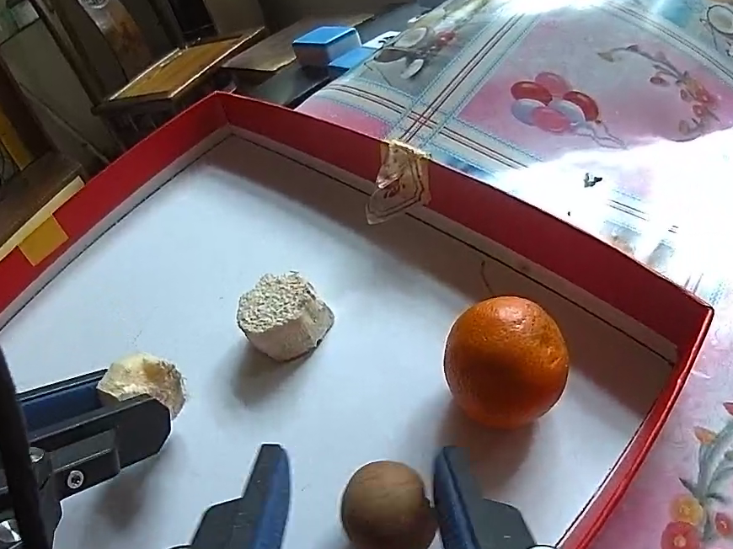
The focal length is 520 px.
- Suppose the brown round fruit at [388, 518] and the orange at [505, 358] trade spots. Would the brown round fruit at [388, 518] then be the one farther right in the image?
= yes
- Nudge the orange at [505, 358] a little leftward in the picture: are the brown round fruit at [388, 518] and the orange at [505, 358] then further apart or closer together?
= closer together
